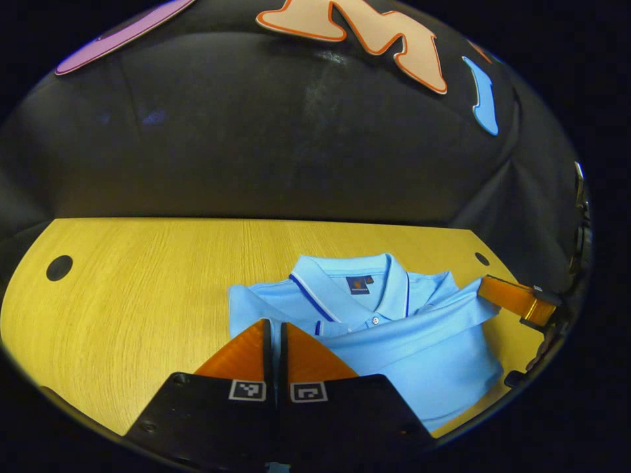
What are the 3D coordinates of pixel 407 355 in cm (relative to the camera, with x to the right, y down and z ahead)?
(9.2, 12.3, 15.5)

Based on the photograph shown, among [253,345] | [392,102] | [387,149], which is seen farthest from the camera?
[387,149]

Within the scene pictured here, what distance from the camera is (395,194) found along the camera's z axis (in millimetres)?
349

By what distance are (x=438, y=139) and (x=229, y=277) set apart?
1.330ft

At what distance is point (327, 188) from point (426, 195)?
0.737ft

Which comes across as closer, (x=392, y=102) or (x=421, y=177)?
(x=392, y=102)

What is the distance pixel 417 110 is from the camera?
242 mm

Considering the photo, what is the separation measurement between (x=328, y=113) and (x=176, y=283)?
10.83 inches

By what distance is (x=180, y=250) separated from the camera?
204 mm

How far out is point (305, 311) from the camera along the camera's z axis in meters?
0.19

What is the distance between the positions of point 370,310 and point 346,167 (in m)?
0.21

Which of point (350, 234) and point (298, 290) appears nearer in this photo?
point (298, 290)

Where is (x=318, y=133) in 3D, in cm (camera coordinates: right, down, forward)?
(0.8, -14.3, 23.1)

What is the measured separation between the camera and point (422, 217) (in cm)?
42.2

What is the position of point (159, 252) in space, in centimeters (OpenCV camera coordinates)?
(-17.5, 2.1, 19.0)

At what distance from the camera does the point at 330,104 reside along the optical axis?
20.7 cm

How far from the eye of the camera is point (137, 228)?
20.7 cm

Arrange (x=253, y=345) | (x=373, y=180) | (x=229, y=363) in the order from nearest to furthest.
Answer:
(x=229, y=363)
(x=253, y=345)
(x=373, y=180)

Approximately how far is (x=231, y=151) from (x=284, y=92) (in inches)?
3.97

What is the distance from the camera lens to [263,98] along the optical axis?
179 mm

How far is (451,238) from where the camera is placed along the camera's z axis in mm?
425

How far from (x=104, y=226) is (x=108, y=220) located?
1.6cm

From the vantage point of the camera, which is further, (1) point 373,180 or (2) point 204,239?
(1) point 373,180
